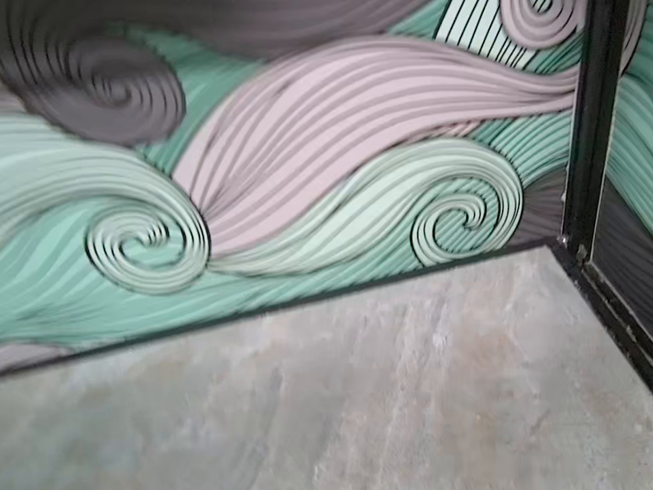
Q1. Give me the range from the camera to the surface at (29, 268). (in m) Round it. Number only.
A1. 0.55

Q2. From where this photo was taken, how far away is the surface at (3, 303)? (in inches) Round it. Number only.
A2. 22

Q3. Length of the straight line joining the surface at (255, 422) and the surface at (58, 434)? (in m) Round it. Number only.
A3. 0.18

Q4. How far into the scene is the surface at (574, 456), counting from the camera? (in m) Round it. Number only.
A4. 0.32

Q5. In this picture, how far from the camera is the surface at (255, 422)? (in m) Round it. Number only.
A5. 0.43

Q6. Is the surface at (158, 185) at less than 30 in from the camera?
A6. Yes.

